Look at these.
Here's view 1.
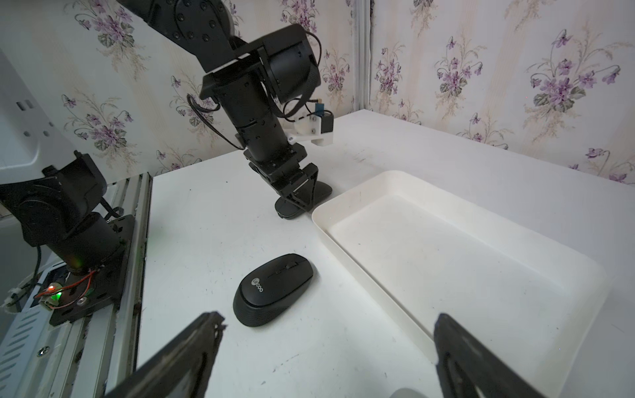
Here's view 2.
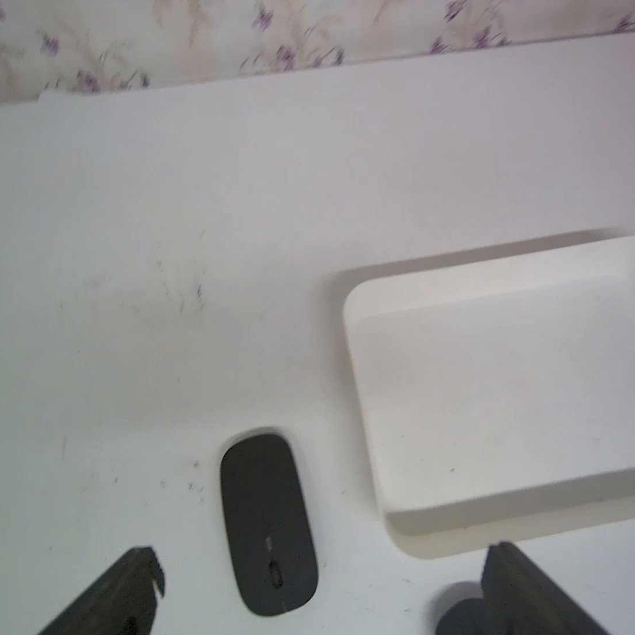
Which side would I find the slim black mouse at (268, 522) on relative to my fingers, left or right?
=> Left
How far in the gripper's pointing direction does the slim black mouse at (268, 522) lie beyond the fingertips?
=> 134 millimetres
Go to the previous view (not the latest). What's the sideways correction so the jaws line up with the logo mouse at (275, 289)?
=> Left 51 millimetres
